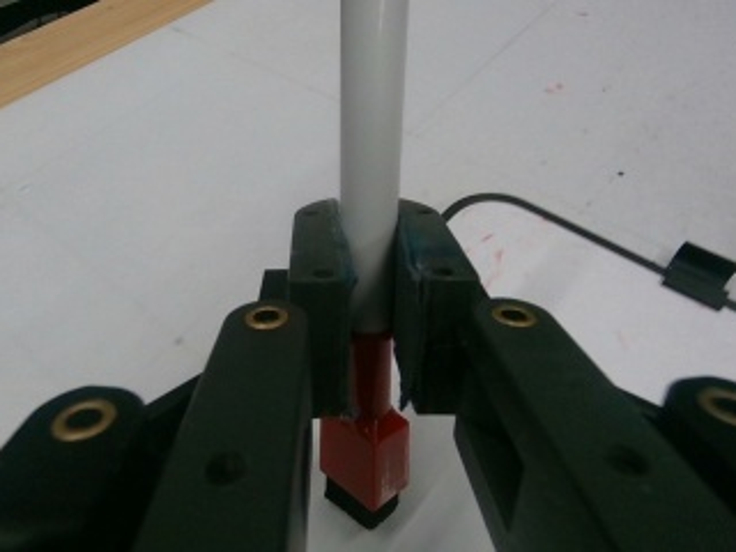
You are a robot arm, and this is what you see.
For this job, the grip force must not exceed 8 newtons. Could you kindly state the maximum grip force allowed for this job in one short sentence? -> The maximum grip force allowed is 8 newtons.
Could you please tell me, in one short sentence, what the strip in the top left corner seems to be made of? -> It seems to be made of wood.
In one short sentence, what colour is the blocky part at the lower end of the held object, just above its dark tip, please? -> The blocky part is red.
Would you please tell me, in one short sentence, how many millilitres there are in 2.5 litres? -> There are 2,500 millilitres in 2.5 litres.
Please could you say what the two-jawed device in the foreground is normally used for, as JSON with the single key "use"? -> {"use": "gripping and holding objects"}
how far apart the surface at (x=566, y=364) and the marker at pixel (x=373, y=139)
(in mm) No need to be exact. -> 44 mm
